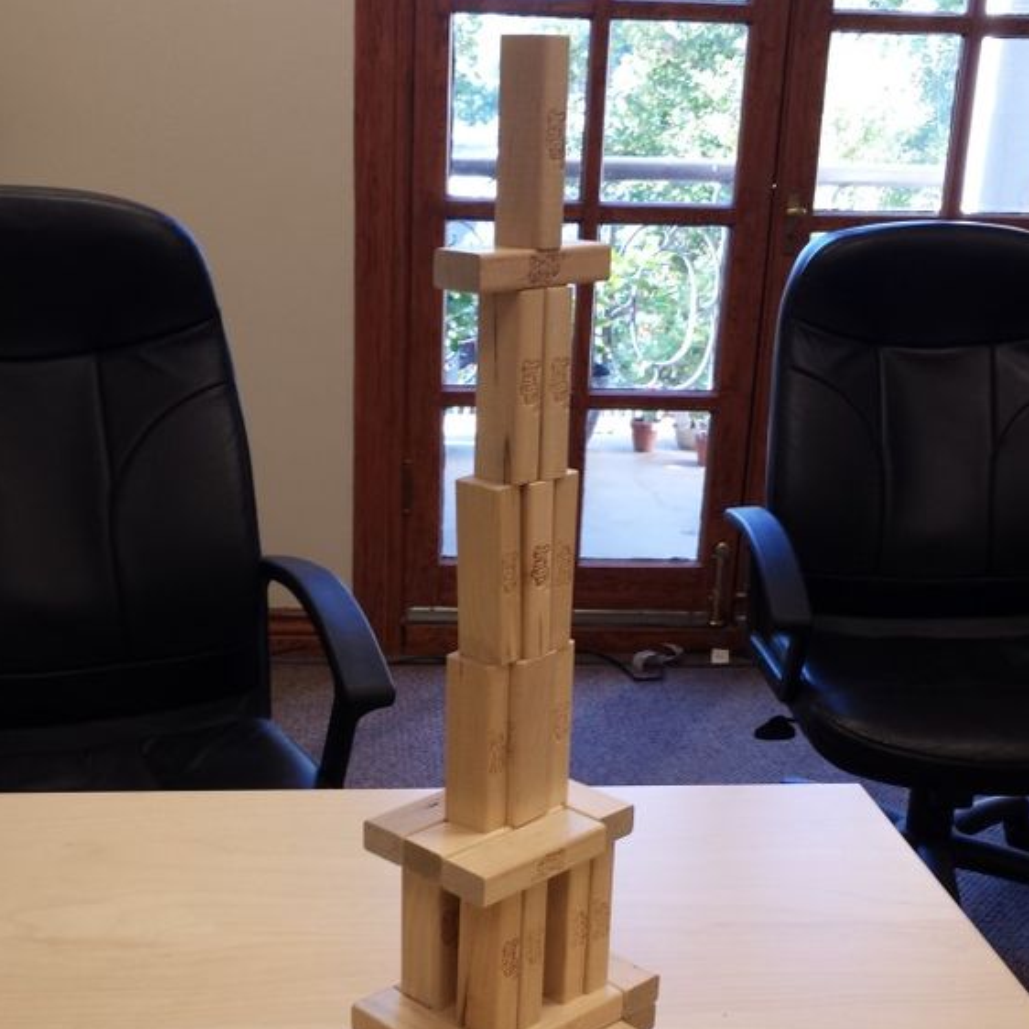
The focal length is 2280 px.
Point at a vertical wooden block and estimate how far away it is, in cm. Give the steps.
Position in the image: (531, 138)
Endpoints: (528, 244), (535, 33)
Size in pixels = sqrt((535 - 528)**2 + (244 - 33)**2) = 211 px
Physical size ~ 7.8 cm
Depth = focal length * physical size / size in pixels = 2280 * 7.8 / 211 = 84.3 cm
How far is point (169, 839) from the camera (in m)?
1.12
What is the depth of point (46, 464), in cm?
140.1
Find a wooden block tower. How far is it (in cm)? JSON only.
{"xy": [515, 832], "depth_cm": 88.6}
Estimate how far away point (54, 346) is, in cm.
139.2
